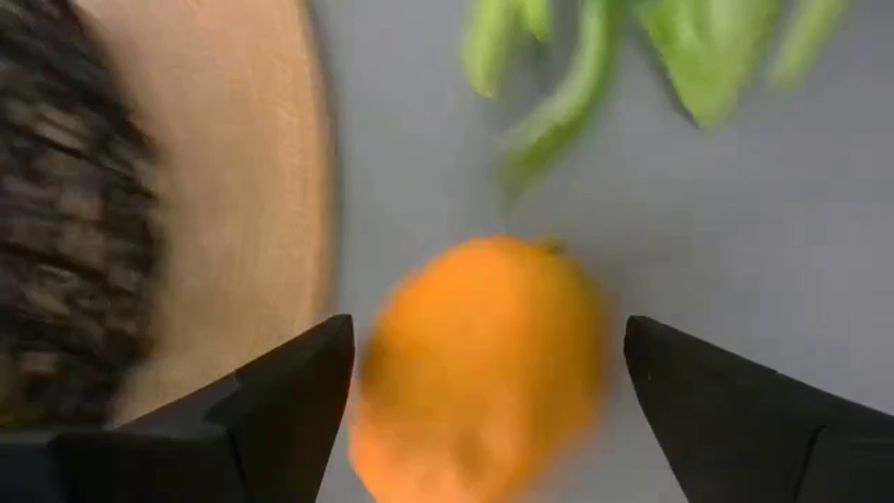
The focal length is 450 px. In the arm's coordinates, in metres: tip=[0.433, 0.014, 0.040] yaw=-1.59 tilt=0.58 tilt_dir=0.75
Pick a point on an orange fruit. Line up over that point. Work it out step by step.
Orange fruit: at (475, 370)
Spot straight below the gripper: (492, 334)
Error right in the image ≈ 0.002 m
Error up in the image ≈ -0.006 m
Image right, in the arm's axes = (cos(yaw), sin(yaw)) = (cos(-1.59), sin(-1.59)) = (-0.019, -1.000)
Image up, in the arm's axes = (-sin(yaw), cos(yaw)) = (1.000, -0.019)
Move = error right * image right + error up * image up = 0.002 * (-0.019, -1.000) + (-0.006) * (1.000, -0.019) = (-0.006, -0.002) m
Target = tip + move = (0.433, 0.014) + (-0.006, -0.002) = (0.427, 0.012) m
Distance to move = sqrt((-0.006)^2 + (-0.002)^2) = 0.006 m
Lined up before the move (within 0.02 m)? 0.006 < 0.02, so yes
